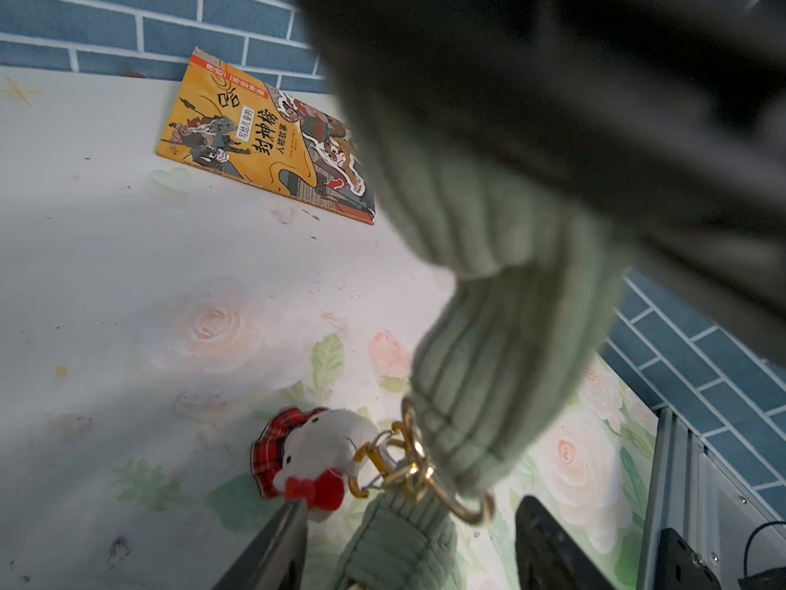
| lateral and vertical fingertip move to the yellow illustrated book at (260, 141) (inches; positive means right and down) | [-7, -3] |
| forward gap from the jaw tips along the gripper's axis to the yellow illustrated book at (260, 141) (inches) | 14 |
